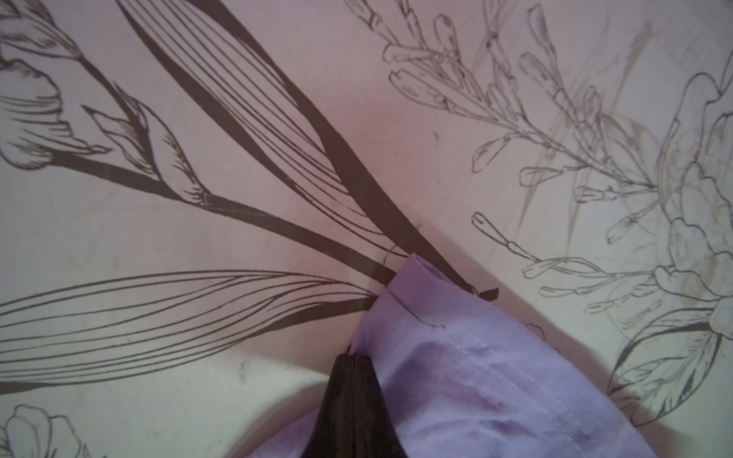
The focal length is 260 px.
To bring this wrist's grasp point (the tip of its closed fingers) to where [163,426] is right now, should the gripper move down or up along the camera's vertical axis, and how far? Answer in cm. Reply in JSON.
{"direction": "down", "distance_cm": 1.7}

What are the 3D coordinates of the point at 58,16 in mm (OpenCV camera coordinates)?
(-81, -54, 70)

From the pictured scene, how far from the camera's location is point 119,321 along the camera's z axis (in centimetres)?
8.4

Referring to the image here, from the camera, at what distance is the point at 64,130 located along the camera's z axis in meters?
0.07

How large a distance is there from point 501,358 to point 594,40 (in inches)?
4.30

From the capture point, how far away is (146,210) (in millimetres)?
80

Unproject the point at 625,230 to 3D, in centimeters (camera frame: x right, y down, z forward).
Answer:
(10.5, 0.2, 9.9)

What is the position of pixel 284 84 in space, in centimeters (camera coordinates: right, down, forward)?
(-2.2, -4.0, 7.9)

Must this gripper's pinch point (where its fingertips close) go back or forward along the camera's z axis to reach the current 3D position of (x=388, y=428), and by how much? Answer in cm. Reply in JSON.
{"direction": "back", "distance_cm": 3.1}

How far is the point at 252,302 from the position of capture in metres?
0.09

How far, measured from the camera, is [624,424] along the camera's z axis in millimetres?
107

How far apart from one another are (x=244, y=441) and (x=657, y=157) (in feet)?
0.60

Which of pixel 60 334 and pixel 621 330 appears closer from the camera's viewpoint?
pixel 60 334

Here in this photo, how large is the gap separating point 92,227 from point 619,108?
0.591 feet

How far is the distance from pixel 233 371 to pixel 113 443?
48mm

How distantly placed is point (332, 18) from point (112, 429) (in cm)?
14.8

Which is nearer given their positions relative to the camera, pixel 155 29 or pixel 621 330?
pixel 155 29

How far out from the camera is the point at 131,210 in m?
0.08

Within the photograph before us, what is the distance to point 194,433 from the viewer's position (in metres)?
0.09

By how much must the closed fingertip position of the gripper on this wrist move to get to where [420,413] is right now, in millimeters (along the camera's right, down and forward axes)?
(25, 17, 2)

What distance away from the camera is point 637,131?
9.4 cm

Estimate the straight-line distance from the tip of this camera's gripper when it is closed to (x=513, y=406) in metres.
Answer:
0.07

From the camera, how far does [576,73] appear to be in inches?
3.46

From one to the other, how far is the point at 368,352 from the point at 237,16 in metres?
0.11
